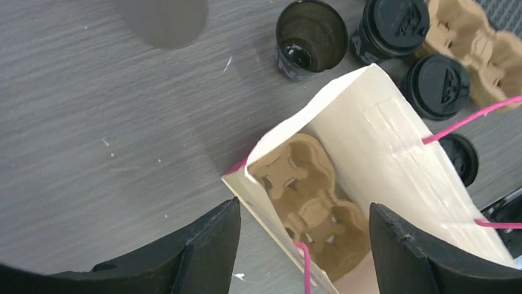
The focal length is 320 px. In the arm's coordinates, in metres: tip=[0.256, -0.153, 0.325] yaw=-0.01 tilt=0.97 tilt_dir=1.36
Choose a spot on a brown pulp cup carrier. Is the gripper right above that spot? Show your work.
Brown pulp cup carrier: at (323, 220)
Spot straight below the gripper: (247, 194)
Gap right in the image: about 0.092 m
Gap up in the image: about -0.033 m
Image right, in the arm's axes = (cos(yaw), sin(yaw)) = (cos(-0.01), sin(-0.01)) = (1.000, -0.010)
Image up, in the arm's axes = (-sin(yaw), cos(yaw)) = (0.010, 1.000)
Move = gap right * image right + gap up * image up = 0.092 * (1.000, -0.010) + (-0.033) * (0.010, 1.000) = (0.092, -0.034) m
Goal = tip + move = (0.256, -0.153) + (0.092, -0.034) = (0.348, -0.187) m
Length of the move = sqrt(0.092^2 + (-0.034)^2) = 0.098 m
Lined up (within 0.02 m)? 0.098 >= 0.02, so no
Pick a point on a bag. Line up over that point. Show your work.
Bag: at (375, 165)
Spot straight below the gripper: (247, 194)
Gap right in the image: about 0.102 m
Gap up in the image: about 0.029 m
Image right, in the arm's axes = (cos(yaw), sin(yaw)) = (cos(-0.01), sin(-0.01)) = (1.000, -0.010)
Image up, in the arm's axes = (-sin(yaw), cos(yaw)) = (0.010, 1.000)
Move = gap right * image right + gap up * image up = 0.102 * (1.000, -0.010) + 0.029 * (0.010, 1.000) = (0.102, 0.028) m
Goal = tip + move = (0.256, -0.153) + (0.102, 0.028) = (0.358, -0.125) m
Length of the move = sqrt(0.102^2 + 0.028^2) = 0.106 m
Lined up before moving (within 0.02 m)? 0.106 >= 0.02, so no
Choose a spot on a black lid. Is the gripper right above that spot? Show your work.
Black lid: at (400, 12)
Spot straight below the gripper: (247, 194)
Gap right in the image: about 0.179 m
Gap up in the image: about 0.229 m
Image right, in the arm's axes = (cos(yaw), sin(yaw)) = (cos(-0.01), sin(-0.01)) = (1.000, -0.010)
Image up, in the arm's axes = (-sin(yaw), cos(yaw)) = (0.010, 1.000)
Move = gap right * image right + gap up * image up = 0.179 * (1.000, -0.010) + 0.229 * (0.010, 1.000) = (0.181, 0.227) m
Goal = tip + move = (0.256, -0.153) + (0.181, 0.227) = (0.437, 0.074) m
Length of the move = sqrt(0.181^2 + 0.227^2) = 0.290 m
Lined up (within 0.02 m)? 0.290 >= 0.02, so no
